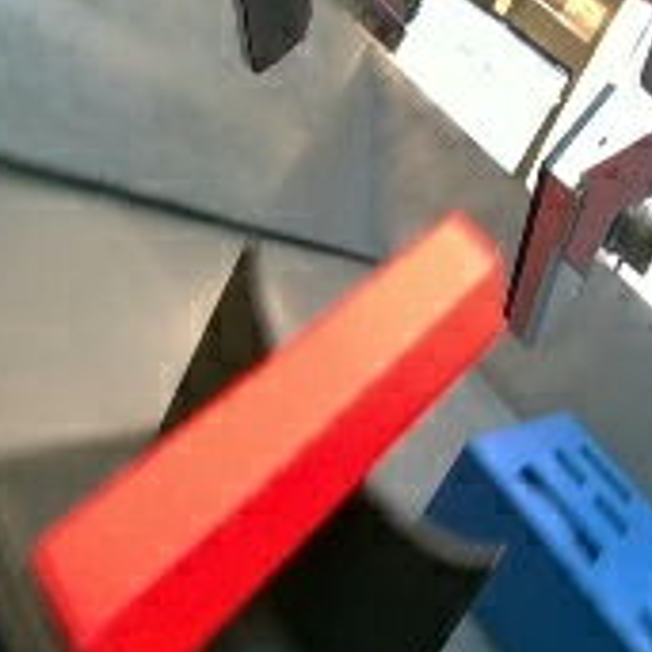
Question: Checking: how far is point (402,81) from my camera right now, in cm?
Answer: 67.3 centimeters from the camera.

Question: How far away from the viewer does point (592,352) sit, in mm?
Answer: That's 560 millimeters.

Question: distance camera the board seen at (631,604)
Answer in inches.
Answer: Depth: 11.4 inches.

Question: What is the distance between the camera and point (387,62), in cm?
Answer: It's about 68.1 centimeters away.

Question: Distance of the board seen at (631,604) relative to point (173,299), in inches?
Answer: Roughly 10.3 inches in a straight line.

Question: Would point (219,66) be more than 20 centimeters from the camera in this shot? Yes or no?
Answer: yes

